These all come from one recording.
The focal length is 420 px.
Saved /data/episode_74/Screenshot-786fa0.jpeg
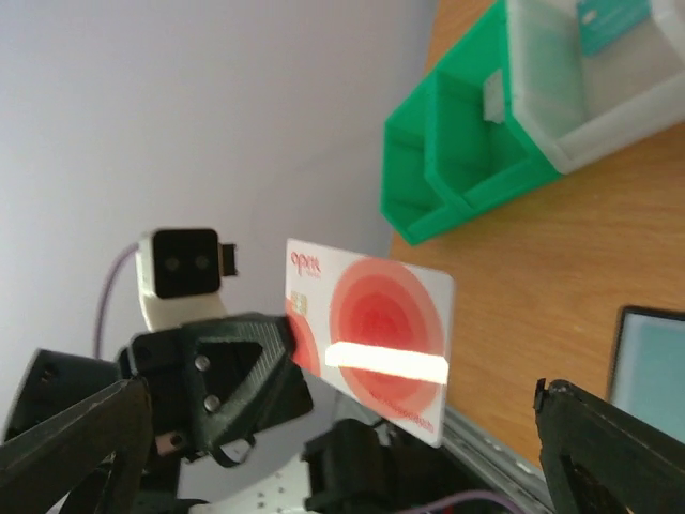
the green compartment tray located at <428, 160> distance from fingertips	39.8 cm.
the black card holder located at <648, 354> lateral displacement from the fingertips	Right 20.5 cm.
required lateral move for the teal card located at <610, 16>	Right.
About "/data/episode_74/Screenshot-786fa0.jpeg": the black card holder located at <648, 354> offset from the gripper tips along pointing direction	15.3 cm.
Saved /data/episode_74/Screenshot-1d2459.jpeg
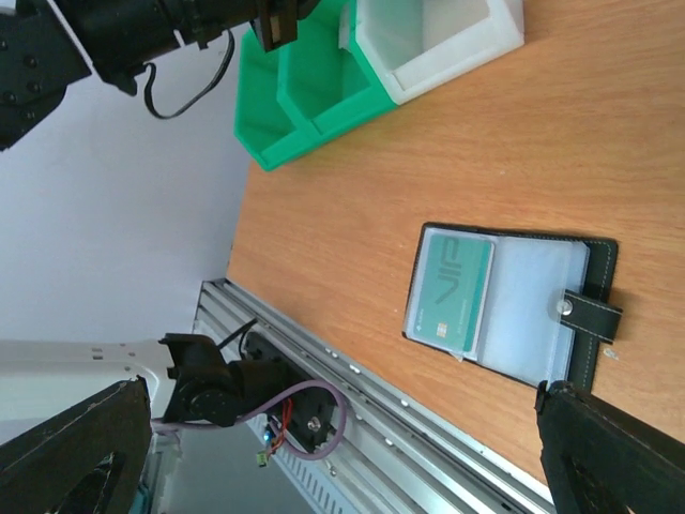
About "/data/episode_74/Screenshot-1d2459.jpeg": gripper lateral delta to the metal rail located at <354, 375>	Right 1.1 cm.
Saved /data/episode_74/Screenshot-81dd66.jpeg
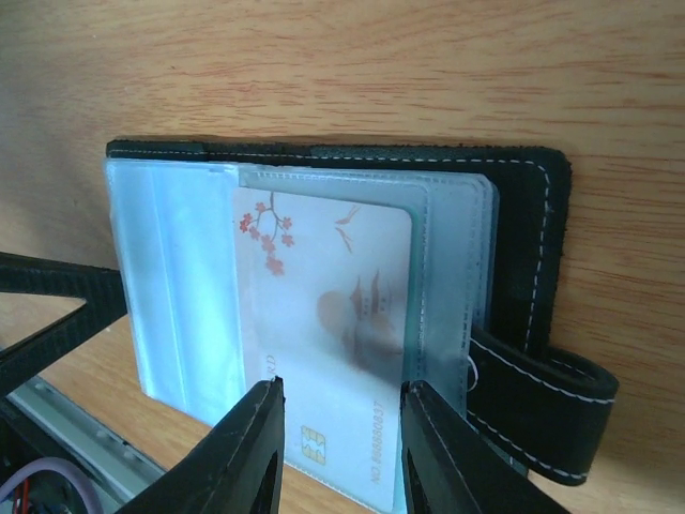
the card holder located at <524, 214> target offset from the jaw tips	Right 3.6 cm; up 4.3 cm; forward 0.7 cm.
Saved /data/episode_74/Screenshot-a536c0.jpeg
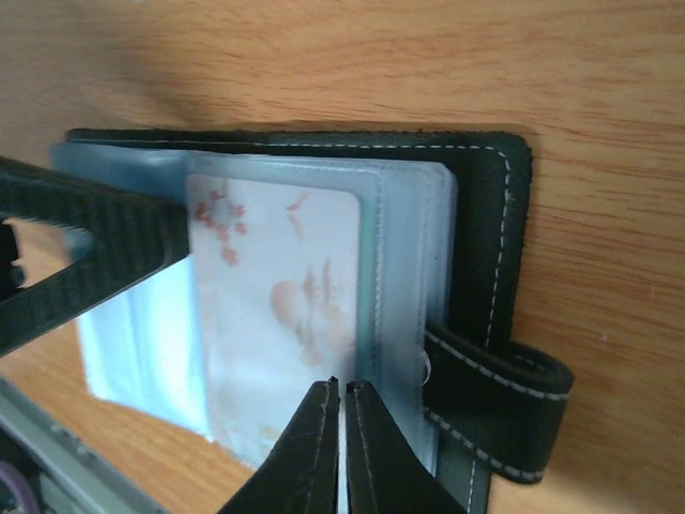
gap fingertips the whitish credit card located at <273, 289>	3.3 cm.
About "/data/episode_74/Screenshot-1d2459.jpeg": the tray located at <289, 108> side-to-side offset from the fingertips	Left 5.9 cm.
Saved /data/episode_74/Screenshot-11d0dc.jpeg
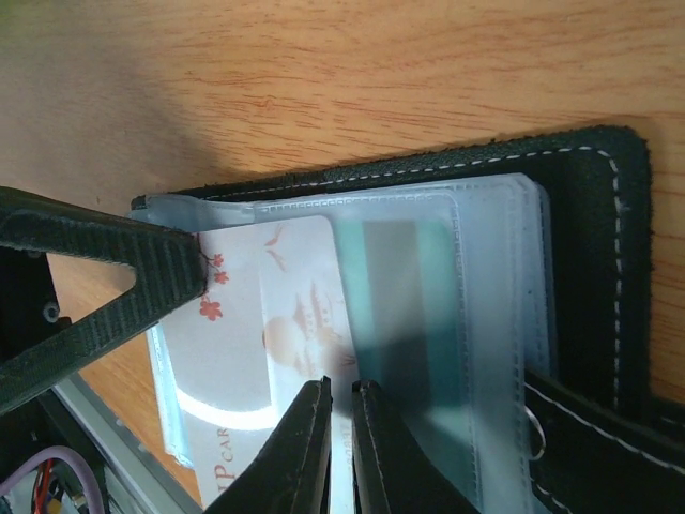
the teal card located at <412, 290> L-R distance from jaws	Right 1.4 cm.
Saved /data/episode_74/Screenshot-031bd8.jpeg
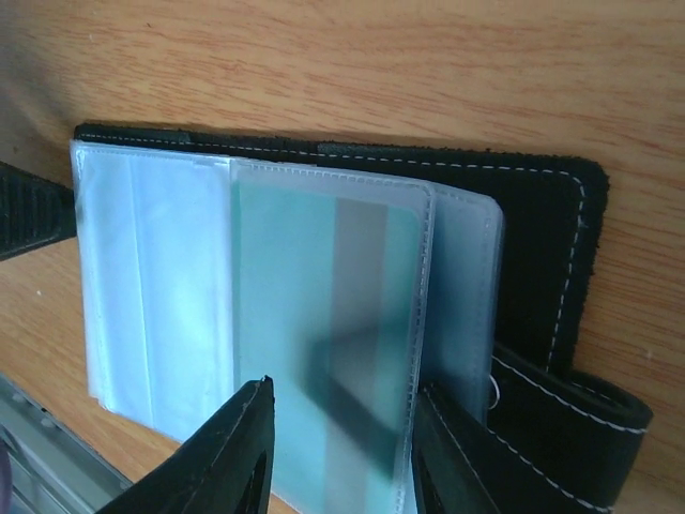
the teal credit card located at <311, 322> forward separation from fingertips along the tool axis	1.3 cm.
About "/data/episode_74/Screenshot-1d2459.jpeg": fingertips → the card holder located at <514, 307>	22.8 cm.
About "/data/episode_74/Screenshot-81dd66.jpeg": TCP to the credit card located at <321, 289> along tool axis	2.3 cm.
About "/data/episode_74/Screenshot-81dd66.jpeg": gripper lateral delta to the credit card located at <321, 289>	Left 0.5 cm.
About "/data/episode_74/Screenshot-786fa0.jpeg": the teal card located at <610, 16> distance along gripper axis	33.0 cm.
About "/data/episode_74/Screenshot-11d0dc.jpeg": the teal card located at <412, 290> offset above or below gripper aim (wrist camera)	Up 3.0 cm.
